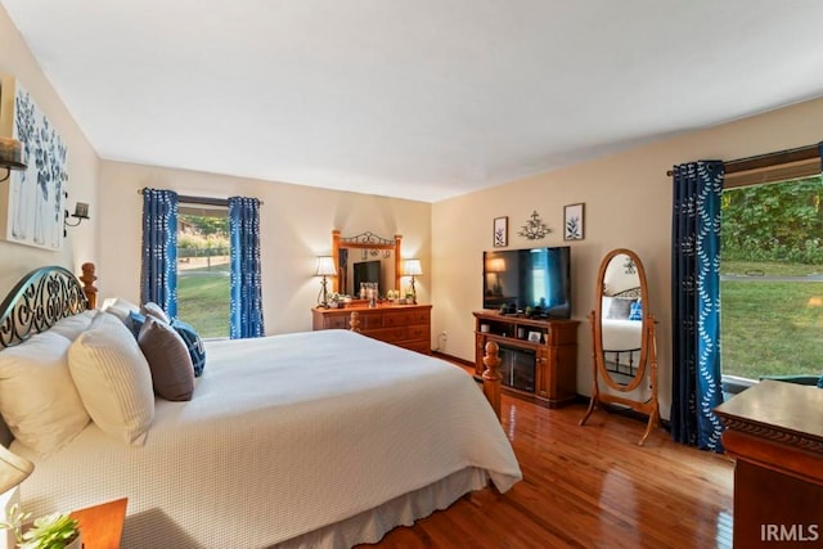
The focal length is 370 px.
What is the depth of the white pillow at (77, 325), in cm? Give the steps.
Opposite edges: (49, 329), (98, 311)
Physical span ≈ 25.1 cm
Span in the image = √((98 − 49)² + (329 − 311)²) = 52 px
Depth = focal length × physical span / span in the image = 370 × 25.1 / 52 = 178.6 cm
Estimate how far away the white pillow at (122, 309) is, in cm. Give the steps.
Opposite edges: (101, 304), (130, 320)
Physical span ≈ 21.0 cm
Span in the image = √((130 − 101)² + (320 − 304)²) = 33 px
Depth = focal length × physical span / span in the image = 370 × 21.0 / 33 = 235.5 cm
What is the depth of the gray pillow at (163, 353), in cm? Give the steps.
Opposite edges: (152, 316), (180, 402)
Physical span ≈ 41.6 cm
Span in the image = √((180 − 152)² + (402 − 316)²) = 90 px
Depth = focal length × physical span / span in the image = 370 × 41.6 / 90 = 171.0 cm
